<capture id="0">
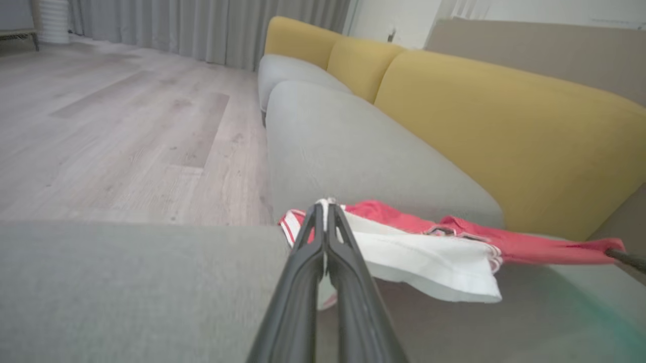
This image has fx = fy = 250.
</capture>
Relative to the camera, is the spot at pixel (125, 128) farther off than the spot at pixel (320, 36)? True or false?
False
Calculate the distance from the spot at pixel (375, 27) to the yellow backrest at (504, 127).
2.005 m
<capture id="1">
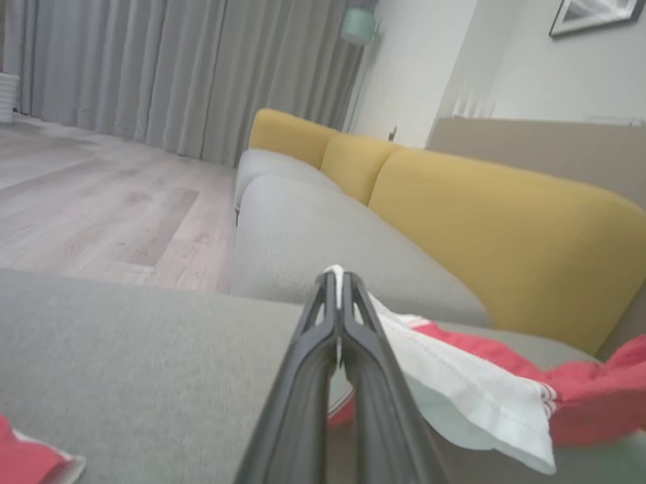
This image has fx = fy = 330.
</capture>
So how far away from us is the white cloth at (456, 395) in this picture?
0.110 m
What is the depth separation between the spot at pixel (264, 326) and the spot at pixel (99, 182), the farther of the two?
1.474 m
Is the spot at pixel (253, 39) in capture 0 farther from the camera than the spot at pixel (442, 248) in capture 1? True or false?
True
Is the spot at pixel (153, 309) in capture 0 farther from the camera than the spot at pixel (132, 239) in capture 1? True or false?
False
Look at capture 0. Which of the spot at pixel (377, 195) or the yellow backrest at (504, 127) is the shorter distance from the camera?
The spot at pixel (377, 195)
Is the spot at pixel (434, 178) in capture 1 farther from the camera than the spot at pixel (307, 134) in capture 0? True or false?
True
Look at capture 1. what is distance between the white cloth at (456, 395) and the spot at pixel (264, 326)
0.270 m
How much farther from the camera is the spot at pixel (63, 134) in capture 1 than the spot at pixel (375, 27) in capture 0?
0.439 m
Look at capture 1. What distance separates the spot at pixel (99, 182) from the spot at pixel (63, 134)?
1.298 m
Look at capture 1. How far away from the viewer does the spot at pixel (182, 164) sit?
2.894 m
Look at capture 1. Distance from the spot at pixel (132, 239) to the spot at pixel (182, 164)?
1.785 m
